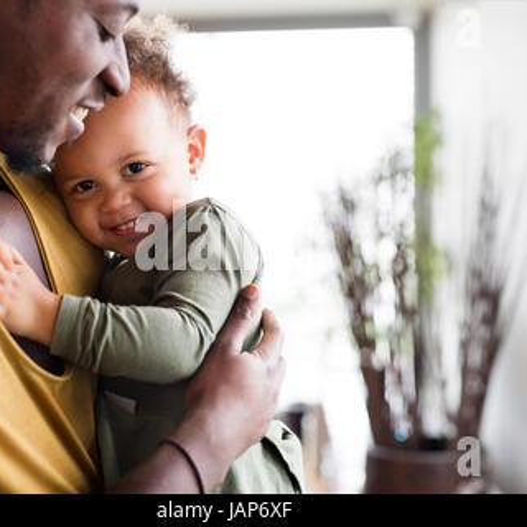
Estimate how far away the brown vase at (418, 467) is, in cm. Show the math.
Edges: (365, 470), (457, 470)
Physical size ~ 36.3 cm
Size in pixels = 457 - 365 = 92 px
Focal length ~ 790 px
Distance from the camera = focal length * physical size / size in pixels = 790 * 36.3 / 92 = 311.7 cm
